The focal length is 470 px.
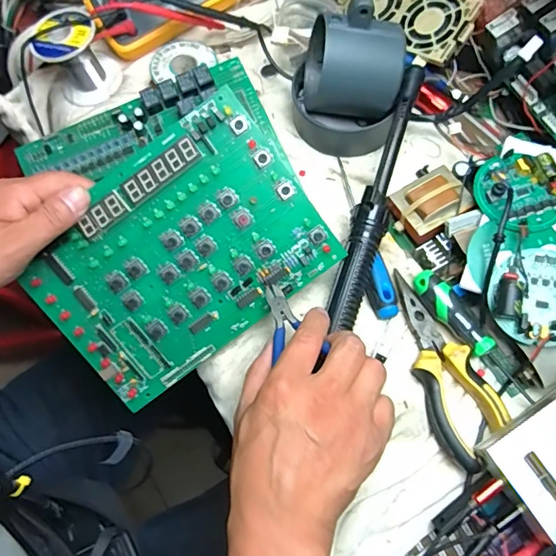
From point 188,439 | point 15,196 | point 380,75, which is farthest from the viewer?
point 188,439

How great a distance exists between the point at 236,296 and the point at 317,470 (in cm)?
15.2

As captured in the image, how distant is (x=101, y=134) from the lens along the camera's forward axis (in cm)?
44.0

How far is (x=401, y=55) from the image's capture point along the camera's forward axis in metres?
0.397

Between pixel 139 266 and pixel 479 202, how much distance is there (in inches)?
10.86

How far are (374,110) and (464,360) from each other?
0.230m

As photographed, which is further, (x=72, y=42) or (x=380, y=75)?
(x=72, y=42)

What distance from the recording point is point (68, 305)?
0.368 m

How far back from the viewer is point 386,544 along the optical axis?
33.5cm

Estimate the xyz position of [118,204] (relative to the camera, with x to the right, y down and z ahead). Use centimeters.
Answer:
(-12.0, -5.5, 35.3)

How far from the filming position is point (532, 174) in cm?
37.4

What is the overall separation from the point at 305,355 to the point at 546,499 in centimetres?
18.0

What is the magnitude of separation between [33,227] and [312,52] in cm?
29.7

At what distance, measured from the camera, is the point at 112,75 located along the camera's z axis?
0.503 meters

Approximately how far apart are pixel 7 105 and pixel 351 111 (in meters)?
0.356

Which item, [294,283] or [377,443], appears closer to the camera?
[377,443]

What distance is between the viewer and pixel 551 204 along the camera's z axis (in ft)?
1.209

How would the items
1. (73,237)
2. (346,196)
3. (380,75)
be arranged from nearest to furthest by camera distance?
1. (73,237)
2. (380,75)
3. (346,196)

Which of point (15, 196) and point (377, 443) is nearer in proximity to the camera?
point (377, 443)

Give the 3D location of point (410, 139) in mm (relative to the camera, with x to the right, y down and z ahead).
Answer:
(130, -135, 460)

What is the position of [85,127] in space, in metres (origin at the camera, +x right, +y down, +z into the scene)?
(-0.181, -0.141, 0.442)

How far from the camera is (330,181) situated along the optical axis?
45.1cm

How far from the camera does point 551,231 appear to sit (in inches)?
14.29
